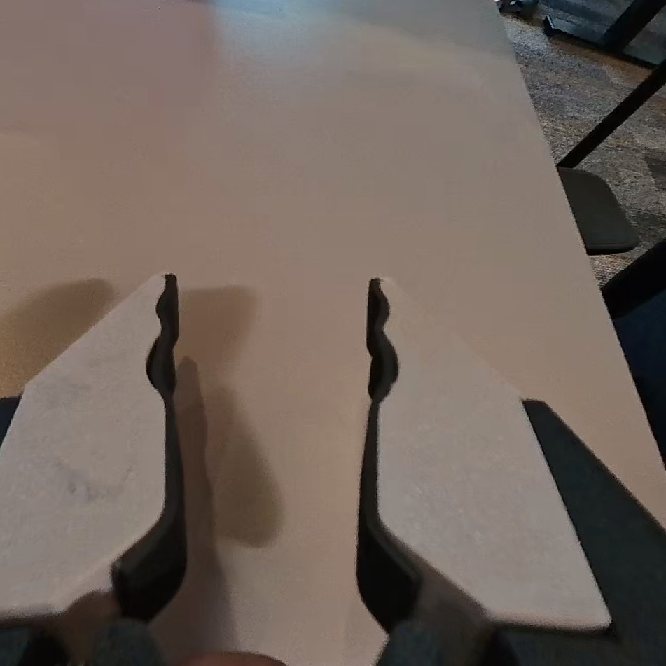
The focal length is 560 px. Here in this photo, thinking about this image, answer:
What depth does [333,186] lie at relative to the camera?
0.24 metres

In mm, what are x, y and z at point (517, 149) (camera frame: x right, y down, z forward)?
(93, -94, 300)

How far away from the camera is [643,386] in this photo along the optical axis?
0.39 m

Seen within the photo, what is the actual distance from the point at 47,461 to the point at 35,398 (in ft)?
0.05

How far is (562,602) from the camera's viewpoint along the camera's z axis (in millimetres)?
67

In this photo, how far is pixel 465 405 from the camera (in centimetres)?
9.4

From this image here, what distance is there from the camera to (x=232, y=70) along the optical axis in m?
0.24

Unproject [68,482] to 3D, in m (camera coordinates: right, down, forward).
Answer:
(-0.037, 0.021, 0.074)

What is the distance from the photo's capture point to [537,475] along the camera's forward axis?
0.08 m

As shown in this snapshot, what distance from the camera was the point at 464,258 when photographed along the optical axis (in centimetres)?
24.6

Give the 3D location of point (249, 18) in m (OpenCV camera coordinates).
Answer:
(-0.041, -0.150, 0.266)

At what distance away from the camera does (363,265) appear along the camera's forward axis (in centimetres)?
22.2

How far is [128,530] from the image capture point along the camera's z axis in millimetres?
69
